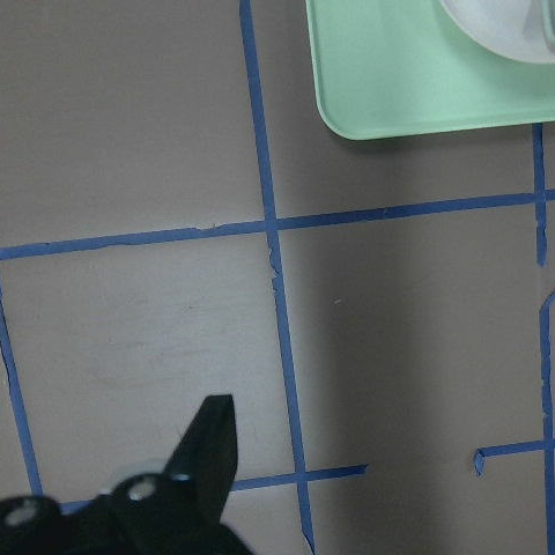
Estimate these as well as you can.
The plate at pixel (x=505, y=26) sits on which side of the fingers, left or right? Right.
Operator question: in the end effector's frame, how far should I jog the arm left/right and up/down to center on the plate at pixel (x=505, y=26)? Right: 104 millimeters, then up: 181 millimeters.
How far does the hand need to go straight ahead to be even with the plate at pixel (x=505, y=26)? 334 millimeters.
